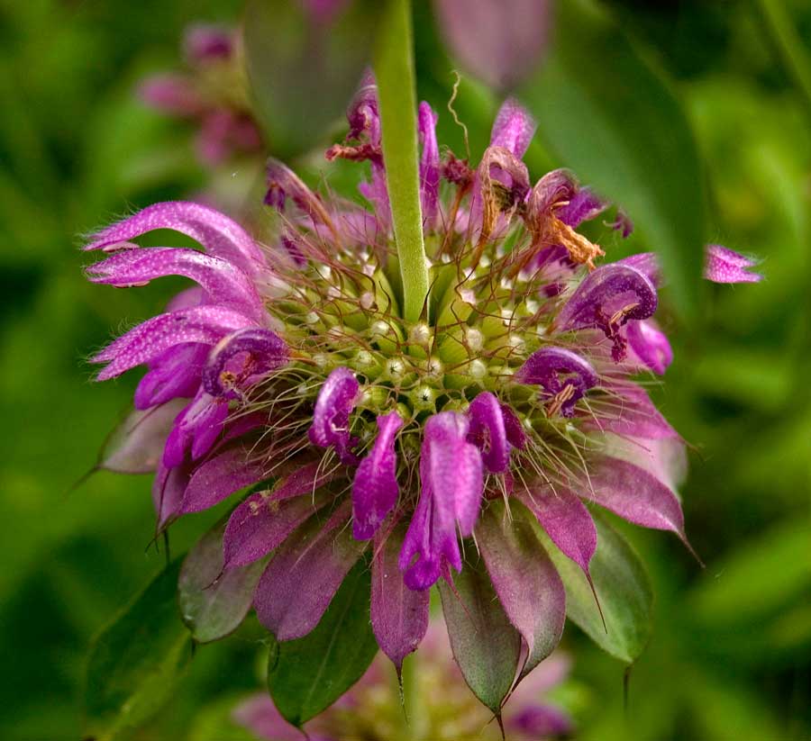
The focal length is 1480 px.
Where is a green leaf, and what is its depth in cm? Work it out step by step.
Pixel: (325, 654)
Edge pixels: (284, 717), (369, 571)
Span in the image = √((369 − 284)² + (717 − 571)²) = 169 px
Actual span ≈ 1.2 cm
Distance from the camera = focal length × actual span / span in the image = 1480 × 1.2 / 169 = 10.5 cm
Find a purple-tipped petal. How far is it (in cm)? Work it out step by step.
Pixel: (193, 228)
Edge pixels: (94, 235), (263, 253)
Span in the image = √((263 − 94)² + (253 − 235)²) = 170 px
Actual span ≈ 1.1 cm
Distance from the camera = focal length × actual span / span in the image = 1480 × 1.1 / 170 = 9.6 cm
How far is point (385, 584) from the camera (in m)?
0.097
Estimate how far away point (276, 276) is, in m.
0.104
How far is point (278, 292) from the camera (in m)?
0.105
